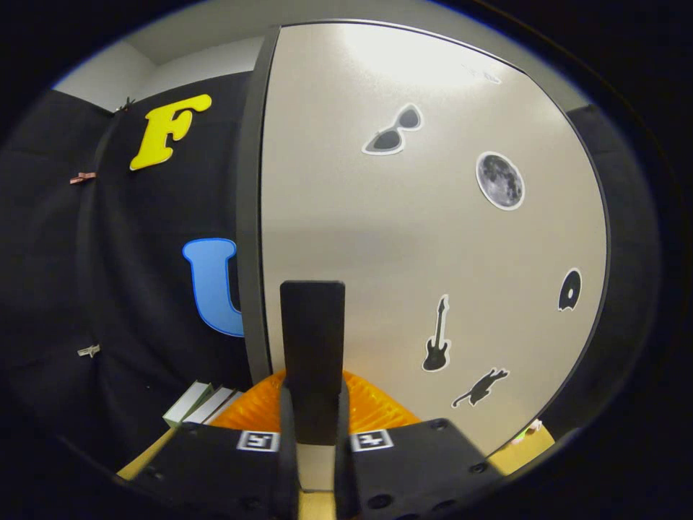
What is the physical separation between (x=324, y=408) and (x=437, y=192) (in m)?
0.159

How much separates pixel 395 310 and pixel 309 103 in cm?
17.0

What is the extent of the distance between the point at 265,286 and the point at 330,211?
0.065 metres

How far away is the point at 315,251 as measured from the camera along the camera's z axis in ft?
0.440

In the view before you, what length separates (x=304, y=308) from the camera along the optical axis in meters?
0.103

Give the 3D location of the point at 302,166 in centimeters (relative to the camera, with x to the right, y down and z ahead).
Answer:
(-2.6, -6.6, 13.0)

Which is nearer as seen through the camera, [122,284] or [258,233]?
[258,233]

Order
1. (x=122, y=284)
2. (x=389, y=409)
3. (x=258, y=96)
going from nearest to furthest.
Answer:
1. (x=389, y=409)
2. (x=258, y=96)
3. (x=122, y=284)

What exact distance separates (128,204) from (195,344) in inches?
20.68

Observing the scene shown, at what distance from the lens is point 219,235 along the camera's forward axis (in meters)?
0.510

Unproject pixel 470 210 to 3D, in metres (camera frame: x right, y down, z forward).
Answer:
(0.083, -0.037, 0.136)

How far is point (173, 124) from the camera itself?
1.472 feet

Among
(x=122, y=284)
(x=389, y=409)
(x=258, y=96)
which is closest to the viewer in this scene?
(x=389, y=409)

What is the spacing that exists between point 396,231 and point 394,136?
73 mm

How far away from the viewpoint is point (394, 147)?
132mm

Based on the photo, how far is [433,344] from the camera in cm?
14.2

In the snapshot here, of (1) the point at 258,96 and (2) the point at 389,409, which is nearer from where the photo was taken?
(2) the point at 389,409

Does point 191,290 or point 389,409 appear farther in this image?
point 191,290

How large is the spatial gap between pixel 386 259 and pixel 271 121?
0.428 feet

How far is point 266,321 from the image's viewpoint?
0.136 meters

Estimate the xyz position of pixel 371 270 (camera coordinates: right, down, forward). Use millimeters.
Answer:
(15, 7, 136)

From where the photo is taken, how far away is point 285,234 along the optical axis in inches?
5.22

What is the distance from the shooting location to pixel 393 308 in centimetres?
13.9
